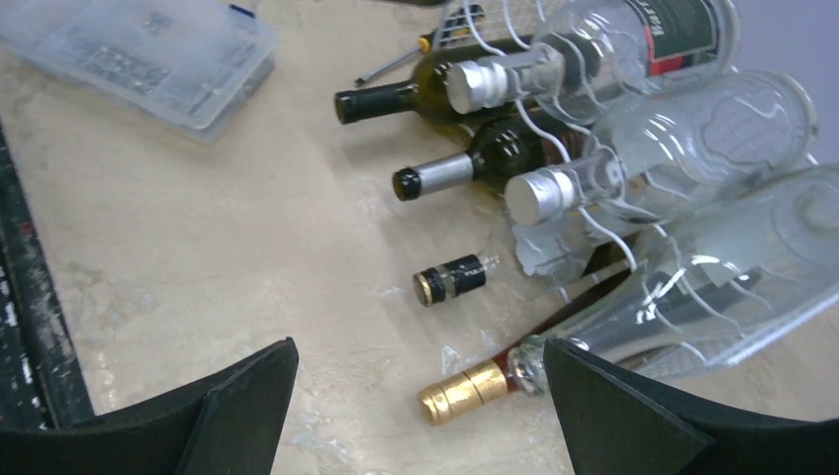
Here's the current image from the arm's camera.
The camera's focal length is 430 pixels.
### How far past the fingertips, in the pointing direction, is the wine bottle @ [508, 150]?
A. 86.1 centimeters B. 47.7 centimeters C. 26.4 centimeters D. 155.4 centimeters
C.

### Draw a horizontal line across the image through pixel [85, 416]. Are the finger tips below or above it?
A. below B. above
B.

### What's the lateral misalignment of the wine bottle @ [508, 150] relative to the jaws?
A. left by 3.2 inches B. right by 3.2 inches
B.

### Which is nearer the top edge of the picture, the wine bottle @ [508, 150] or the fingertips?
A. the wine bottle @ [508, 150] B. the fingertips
A.

